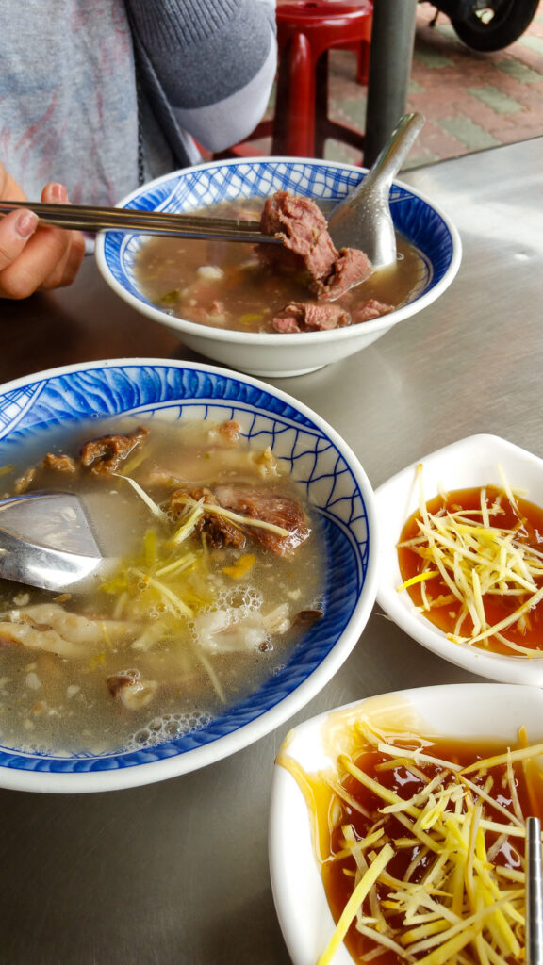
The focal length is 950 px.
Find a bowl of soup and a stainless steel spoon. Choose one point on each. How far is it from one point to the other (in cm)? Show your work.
Bowl of soup: pixel (254, 280), depth: about 43.8 cm
Stainless steel spoon: pixel (372, 200), depth: about 44.3 cm
Gap across the image: about 6.8 cm
Depth gap = 44.3 - 43.8 = 0.5 cm
Total distance = sqrt(gap across the image^2 + depth gap^2) = sqrt(6.8^2 + 0.5^2) = 6.8 cm
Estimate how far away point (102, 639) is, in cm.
29.7
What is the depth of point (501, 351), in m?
0.439
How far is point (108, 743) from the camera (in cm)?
27.3
